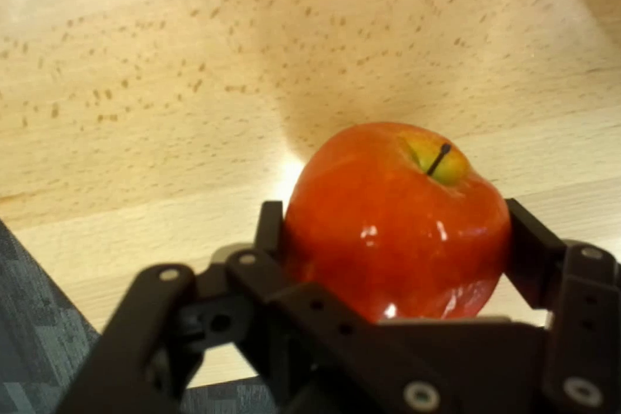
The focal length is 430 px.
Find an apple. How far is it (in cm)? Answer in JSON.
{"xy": [396, 232], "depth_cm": 12.5}
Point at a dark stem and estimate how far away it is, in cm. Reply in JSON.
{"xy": [445, 147], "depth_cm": 14.8}
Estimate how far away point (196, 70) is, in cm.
17.5
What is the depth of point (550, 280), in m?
0.13
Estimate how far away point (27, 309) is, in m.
1.52
